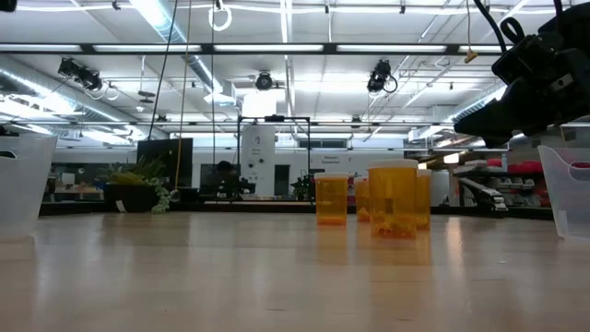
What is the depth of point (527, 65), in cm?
36.7
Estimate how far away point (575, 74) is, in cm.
29.0
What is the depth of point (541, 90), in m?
0.338
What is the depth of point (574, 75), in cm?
29.0
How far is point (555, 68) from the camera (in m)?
0.326
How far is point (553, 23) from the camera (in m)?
0.386
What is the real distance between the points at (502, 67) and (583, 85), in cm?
12.7
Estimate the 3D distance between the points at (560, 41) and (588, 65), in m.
0.080
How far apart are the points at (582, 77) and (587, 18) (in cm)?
13.7
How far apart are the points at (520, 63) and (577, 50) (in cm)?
8.2
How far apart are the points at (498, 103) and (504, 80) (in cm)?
7.9
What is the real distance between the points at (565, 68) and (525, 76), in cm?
9.1
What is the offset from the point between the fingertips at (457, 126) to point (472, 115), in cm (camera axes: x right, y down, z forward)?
1.0, -1.2, -1.5
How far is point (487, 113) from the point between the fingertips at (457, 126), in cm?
3.5
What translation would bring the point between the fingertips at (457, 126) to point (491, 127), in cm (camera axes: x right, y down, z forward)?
2.9, 0.4, -2.3
